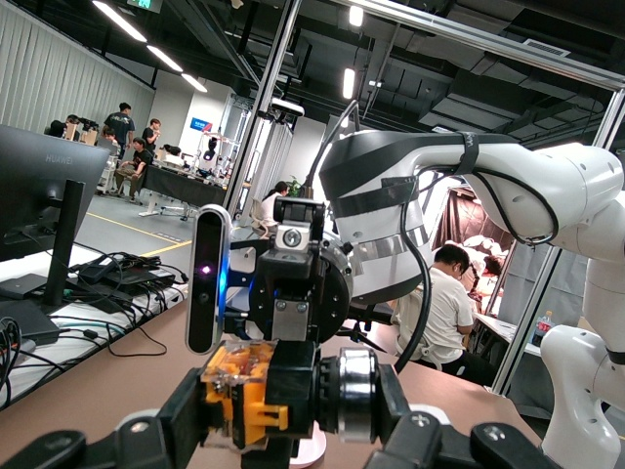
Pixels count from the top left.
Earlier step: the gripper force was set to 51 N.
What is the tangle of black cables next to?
The monitor on the left
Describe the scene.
A robot workspace in a large indoor lab, with a white robot arm on the right and a gripper mechanism with orange parts in the foreground. A monitor and tangled cables sit on the left. Several people are standing or sitting in the background under a dark ceiling with bright lights.
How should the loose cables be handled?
Move them gently and avoid tugging, since they may be plugged into equipment.
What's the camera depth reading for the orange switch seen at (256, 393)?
5.3 inches
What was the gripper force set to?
51 N
